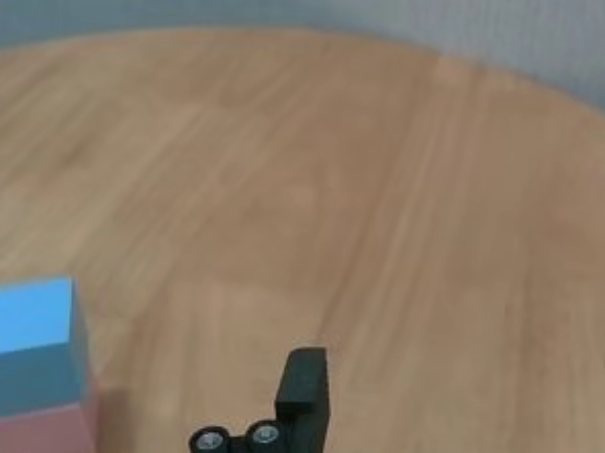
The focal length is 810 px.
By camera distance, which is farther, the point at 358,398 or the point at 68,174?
the point at 68,174

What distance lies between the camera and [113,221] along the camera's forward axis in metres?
0.41

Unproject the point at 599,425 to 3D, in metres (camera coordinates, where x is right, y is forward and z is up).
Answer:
(0.113, 0.300, -0.077)

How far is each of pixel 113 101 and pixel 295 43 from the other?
126 millimetres

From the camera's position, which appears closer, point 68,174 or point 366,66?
point 68,174

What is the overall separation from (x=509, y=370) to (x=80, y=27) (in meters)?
0.55

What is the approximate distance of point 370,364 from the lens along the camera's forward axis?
33.3cm

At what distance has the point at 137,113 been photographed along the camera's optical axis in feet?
1.59

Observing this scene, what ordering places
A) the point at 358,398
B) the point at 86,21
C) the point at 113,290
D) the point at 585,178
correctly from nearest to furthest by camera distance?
1. the point at 358,398
2. the point at 113,290
3. the point at 585,178
4. the point at 86,21

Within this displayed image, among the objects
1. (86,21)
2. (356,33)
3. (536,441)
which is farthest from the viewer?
(86,21)

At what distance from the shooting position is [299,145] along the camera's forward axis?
17.82 inches

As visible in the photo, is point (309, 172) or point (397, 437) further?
point (309, 172)

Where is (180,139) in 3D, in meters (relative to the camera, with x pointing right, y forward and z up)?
(-0.066, 0.463, 0.049)

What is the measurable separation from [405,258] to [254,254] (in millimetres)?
71

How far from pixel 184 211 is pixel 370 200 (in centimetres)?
9.2

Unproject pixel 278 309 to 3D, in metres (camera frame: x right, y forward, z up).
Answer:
(-0.009, 0.360, -0.035)

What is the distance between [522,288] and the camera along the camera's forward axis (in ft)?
1.18

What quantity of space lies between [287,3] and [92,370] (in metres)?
0.34

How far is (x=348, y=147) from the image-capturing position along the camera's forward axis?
45.1 cm

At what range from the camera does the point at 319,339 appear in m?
0.34

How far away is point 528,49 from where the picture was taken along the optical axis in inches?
19.45

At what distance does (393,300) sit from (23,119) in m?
0.25

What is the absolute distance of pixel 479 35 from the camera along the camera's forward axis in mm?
509
